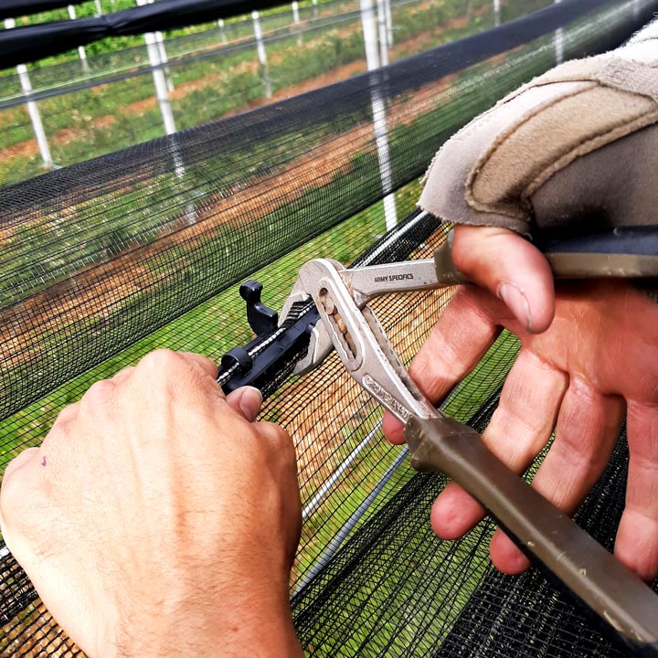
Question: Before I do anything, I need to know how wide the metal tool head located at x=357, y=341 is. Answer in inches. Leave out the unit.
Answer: 1.5

